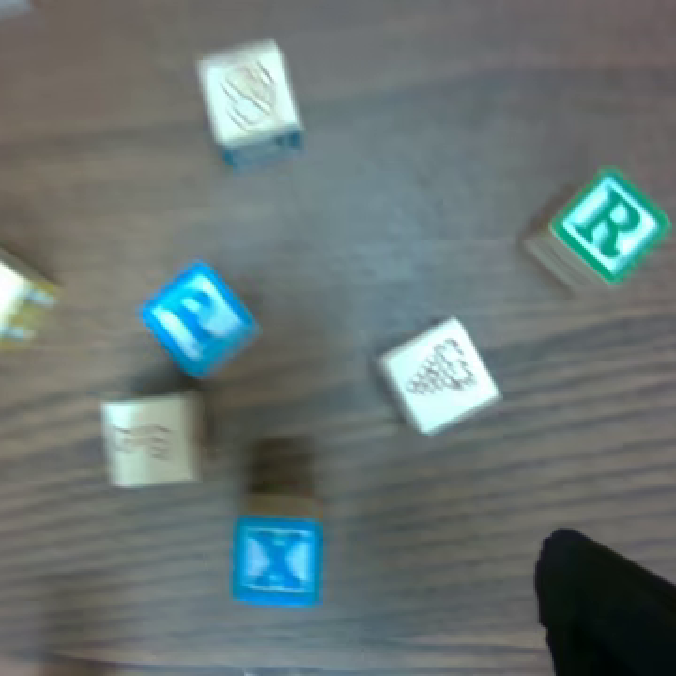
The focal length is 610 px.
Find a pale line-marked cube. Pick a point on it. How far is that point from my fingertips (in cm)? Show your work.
Where the fingertips would meet: at (256, 559), depth ≈ 9.5 cm
Pale line-marked cube: at (440, 378), depth ≈ 20.6 cm
Forward = object depth - fingertip depth = 20.6 - 9.5 = 11.1 cm
Right of the fingertips ≈ 6.2 cm
Down from the fingertips ≈ -2.0 cm
Distance = sqrt(forward^2 + right^2 + down^2) = sqrt(11.1^2 + 6.2^2 + (-2.0)^2) = 12.9 cm
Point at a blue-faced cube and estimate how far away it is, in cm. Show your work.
Position in the image: (198, 318)
Edges: (169, 284), (229, 358)
Apparent size = sqrt((229 - 169)^2 + (358 - 284)^2) = 95 px
Real size ≈ 3.3 cm
Depth = focal length * real size / apparent size = 610 * 3.3 / 95 = 21.2 cm
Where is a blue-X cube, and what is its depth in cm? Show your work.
Position in the image: (276, 541)
Edges: (275, 604), (280, 516)
Apparent size = sqrt((280 - 275)^2 + (604 - 516)^2) = 88 px
Real size ≈ 3.1 cm
Depth = focal length * real size / apparent size = 610 * 3.1 / 88 = 21.5 cm
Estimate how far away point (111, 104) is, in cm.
24.4
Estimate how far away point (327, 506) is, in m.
0.24
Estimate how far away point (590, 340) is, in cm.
23.0
